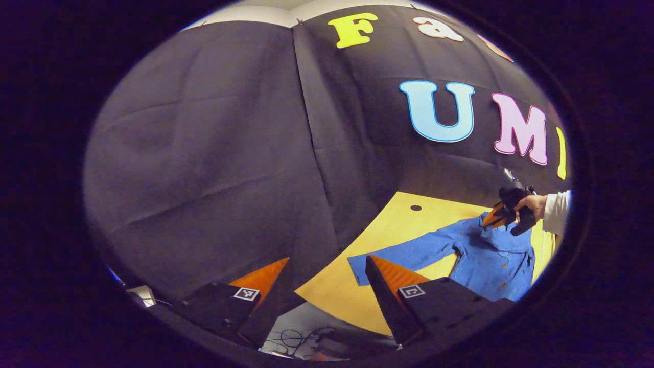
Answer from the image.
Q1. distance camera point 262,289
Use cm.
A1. ~8.1 centimeters

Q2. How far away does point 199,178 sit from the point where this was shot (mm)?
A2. ~451 millimeters

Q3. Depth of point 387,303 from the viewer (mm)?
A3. ~75 millimeters

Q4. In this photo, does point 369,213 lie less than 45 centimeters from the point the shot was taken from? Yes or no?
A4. no

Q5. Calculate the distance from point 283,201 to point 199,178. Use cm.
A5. ~37.2 centimeters

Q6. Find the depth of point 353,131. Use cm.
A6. ~79.0 centimeters

